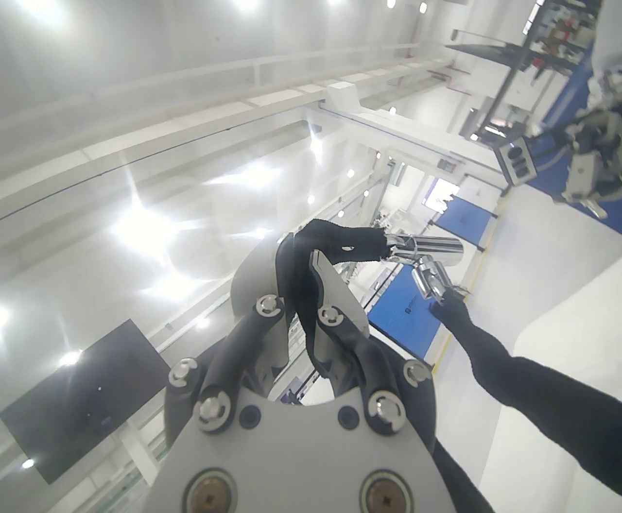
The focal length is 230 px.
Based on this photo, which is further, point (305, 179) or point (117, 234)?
point (305, 179)

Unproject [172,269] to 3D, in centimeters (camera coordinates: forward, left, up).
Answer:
(475.8, 267.8, -26.6)

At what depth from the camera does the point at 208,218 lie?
15.633ft

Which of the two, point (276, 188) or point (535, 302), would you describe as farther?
point (276, 188)

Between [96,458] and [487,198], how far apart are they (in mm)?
9868

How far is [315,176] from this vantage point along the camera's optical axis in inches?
244.64

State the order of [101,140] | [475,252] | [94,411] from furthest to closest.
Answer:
[475,252] > [101,140] > [94,411]

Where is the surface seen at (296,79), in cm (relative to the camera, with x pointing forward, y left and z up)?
(476.1, 11.3, 372.5)

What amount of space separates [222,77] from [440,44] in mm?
6300

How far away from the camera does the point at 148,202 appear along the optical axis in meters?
3.896

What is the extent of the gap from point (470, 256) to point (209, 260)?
5435 mm

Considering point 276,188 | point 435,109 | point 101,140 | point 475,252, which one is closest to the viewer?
point 101,140

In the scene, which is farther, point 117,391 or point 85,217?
point 85,217

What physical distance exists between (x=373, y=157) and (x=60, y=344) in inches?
352.08

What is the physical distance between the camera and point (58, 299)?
3582 mm

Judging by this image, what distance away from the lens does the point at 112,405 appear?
2.101m

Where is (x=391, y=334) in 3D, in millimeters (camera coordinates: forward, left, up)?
(3305, -1297, -1118)

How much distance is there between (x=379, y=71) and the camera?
5959 mm

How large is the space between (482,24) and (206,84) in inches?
254.09

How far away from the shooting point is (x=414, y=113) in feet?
25.239

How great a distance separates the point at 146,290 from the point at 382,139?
620.9cm

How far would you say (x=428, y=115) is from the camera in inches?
301.76

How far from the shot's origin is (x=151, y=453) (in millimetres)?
2217
